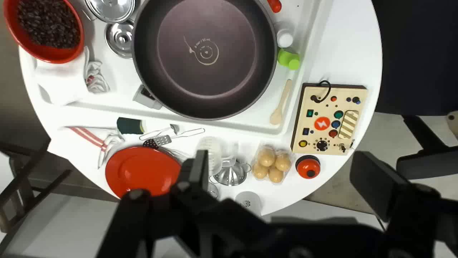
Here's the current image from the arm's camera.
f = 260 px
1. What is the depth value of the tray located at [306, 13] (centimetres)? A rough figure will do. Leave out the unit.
56
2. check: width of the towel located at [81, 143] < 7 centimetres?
No
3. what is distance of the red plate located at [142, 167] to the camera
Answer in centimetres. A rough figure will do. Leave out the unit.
79
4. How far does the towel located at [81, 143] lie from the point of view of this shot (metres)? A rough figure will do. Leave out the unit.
0.74
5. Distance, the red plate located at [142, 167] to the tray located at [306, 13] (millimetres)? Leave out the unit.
603
